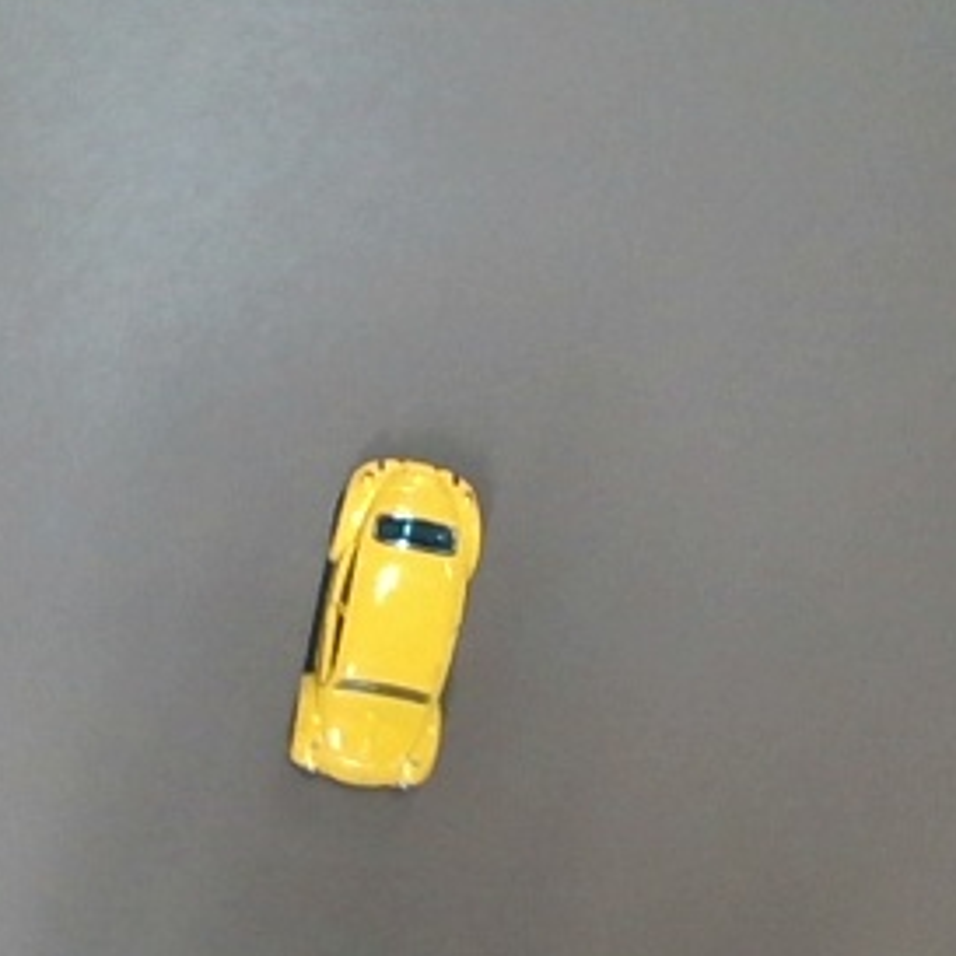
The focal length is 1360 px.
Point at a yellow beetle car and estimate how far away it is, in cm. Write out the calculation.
Pixel: (404, 537)
Opposite edges: (356, 782), (421, 462)
Apparent size = √((421 - 356)² + (782 - 462)²) = 327 px
Real size ≈ 10.5 cm
Depth = focal length × real size / apparent size = 1360 × 10.5 / 327 = 43.7 cm
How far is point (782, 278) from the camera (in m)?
0.443
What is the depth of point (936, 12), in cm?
43.1
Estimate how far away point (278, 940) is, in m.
0.468
